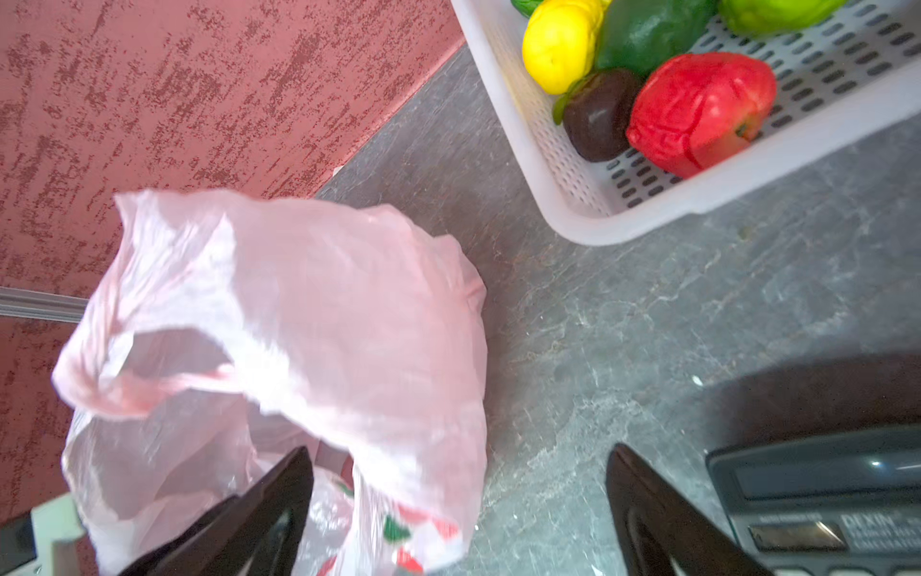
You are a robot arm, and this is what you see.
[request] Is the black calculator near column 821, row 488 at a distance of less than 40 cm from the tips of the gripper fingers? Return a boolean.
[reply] true
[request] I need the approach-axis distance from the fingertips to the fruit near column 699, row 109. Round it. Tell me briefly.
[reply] 14 cm forward.
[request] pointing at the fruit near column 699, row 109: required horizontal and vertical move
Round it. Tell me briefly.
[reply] Move the gripper 14 cm right and 9 cm up.
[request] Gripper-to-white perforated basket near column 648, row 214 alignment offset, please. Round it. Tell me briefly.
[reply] It needs 10 cm right and 4 cm up.
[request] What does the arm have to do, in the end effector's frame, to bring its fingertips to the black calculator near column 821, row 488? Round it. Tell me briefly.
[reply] Go 18 cm right, 7 cm down and 3 cm forward.
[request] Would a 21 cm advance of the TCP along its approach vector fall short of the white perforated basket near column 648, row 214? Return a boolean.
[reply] false
